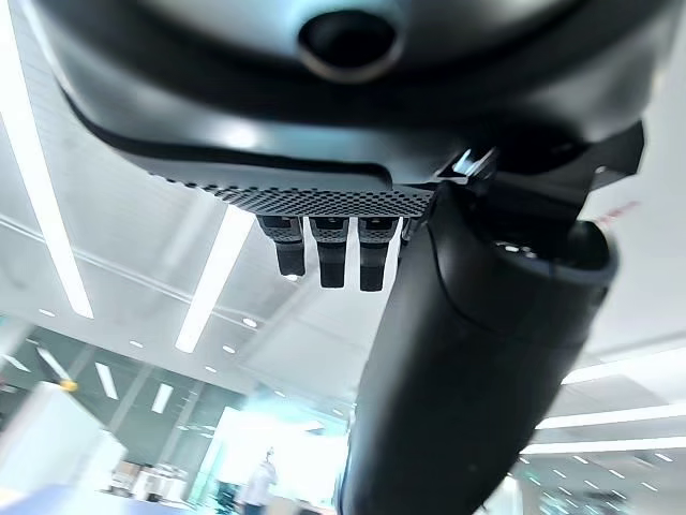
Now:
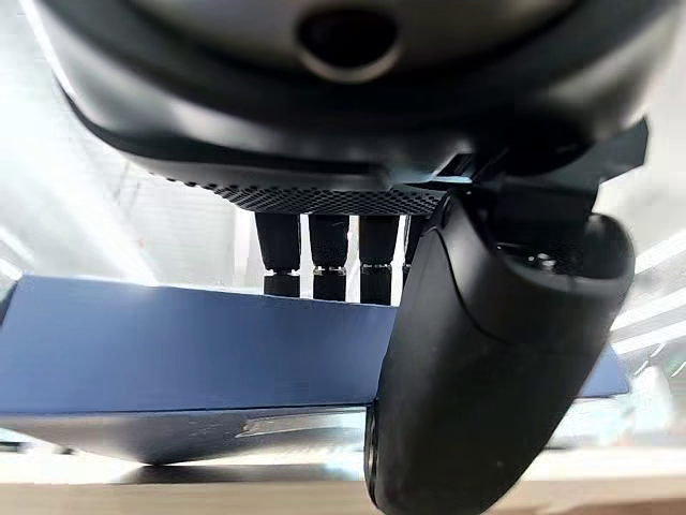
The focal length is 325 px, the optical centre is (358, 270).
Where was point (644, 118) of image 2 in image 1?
on the gripper
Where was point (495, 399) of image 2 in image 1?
on the gripper
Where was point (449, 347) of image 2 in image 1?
on the gripper
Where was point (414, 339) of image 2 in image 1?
on the gripper
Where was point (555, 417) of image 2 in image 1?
on the gripper
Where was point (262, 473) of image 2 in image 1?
out of view
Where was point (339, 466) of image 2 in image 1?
out of view
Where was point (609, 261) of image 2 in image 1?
on the gripper
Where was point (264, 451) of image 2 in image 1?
out of view
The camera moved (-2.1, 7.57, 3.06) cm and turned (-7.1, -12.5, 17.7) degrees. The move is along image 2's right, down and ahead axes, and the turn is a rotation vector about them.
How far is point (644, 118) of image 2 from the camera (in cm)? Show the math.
Match in image 1: it moves with the camera, so can't triangulate
Estimated depth ~ 5.7 cm
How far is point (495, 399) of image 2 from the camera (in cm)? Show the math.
Match in image 1: it moves with the camera, so can't triangulate
Estimated depth ~ 6.1 cm
